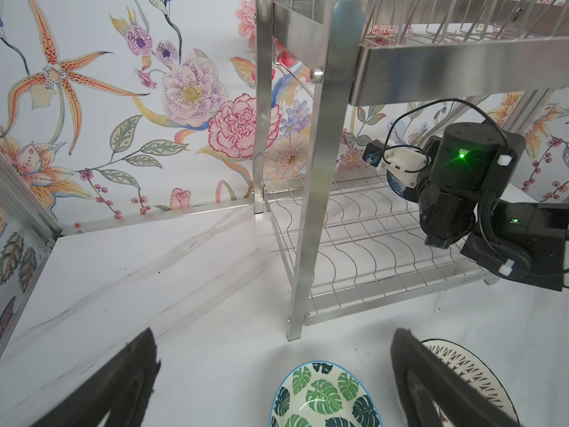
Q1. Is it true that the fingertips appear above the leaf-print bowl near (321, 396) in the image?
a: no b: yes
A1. b: yes

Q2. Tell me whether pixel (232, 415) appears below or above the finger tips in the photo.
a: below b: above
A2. a: below

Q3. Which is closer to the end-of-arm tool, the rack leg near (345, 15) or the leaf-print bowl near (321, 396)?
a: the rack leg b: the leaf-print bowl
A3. a: the rack leg

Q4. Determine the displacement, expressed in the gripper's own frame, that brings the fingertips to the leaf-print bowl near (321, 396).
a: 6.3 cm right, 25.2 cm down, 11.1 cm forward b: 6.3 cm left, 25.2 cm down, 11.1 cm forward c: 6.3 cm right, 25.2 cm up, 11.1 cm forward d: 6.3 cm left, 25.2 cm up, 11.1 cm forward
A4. a: 6.3 cm right, 25.2 cm down, 11.1 cm forward

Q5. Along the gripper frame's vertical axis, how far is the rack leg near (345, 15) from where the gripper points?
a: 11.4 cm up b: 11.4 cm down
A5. a: 11.4 cm up

